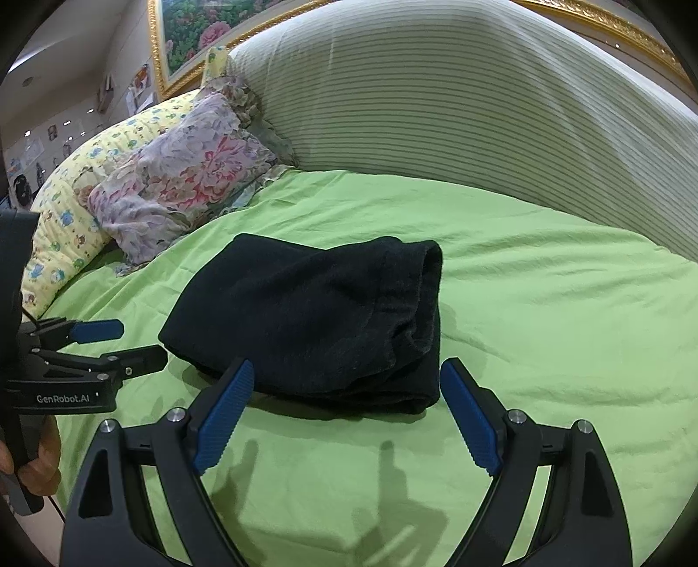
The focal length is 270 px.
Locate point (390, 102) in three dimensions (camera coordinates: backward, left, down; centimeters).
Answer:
(-34.1, -6.9, -28.7)

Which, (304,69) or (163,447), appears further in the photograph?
(304,69)

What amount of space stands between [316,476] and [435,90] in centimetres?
46.4

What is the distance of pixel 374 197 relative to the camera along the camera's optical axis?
378 mm

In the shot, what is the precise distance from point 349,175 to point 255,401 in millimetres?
383

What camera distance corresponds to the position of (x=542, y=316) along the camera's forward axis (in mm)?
211

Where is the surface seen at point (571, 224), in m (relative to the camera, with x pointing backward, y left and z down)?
(-0.259, -0.303, -0.085)

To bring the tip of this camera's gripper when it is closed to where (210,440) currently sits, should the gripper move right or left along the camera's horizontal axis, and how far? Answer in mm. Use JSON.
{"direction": "left", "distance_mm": 47}

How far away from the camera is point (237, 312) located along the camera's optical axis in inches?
7.95

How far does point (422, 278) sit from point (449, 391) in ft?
0.309

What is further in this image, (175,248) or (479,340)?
(175,248)

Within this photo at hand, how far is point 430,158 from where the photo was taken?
373mm

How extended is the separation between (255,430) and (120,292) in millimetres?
321

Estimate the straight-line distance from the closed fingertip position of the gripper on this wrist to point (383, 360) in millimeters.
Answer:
27

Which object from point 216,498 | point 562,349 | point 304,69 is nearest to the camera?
point 216,498

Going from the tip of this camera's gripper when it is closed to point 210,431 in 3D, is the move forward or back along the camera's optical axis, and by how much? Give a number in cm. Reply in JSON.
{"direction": "back", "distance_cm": 5.6}

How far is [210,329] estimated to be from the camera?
19.5 centimetres

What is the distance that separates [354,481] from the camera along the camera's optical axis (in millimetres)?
151

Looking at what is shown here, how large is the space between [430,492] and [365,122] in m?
0.483

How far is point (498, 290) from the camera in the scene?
24.3 centimetres

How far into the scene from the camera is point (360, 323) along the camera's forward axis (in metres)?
0.174

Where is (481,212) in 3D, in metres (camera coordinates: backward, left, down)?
(-0.312, -0.178, -0.099)

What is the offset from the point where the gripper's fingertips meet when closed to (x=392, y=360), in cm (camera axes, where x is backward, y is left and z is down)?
(-1.8, -2.5, 0.4)

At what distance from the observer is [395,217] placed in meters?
0.340

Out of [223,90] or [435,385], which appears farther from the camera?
[223,90]

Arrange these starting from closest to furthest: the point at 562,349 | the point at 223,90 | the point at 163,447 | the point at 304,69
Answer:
the point at 163,447
the point at 562,349
the point at 304,69
the point at 223,90

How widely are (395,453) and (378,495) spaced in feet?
0.109
